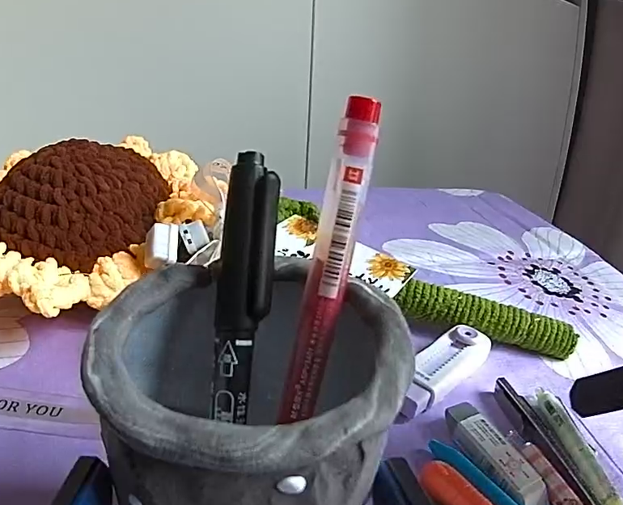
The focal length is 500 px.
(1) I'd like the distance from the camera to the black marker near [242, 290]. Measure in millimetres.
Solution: 110 millimeters
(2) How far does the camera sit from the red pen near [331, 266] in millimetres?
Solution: 113 millimeters
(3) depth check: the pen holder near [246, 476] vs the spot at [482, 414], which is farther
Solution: the spot at [482, 414]
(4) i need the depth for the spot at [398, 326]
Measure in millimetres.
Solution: 105 millimeters
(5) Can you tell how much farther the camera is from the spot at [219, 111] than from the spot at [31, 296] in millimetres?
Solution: 423 millimeters
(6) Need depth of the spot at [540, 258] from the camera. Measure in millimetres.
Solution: 414 millimeters
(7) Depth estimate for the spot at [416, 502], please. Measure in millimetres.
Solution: 91 millimeters
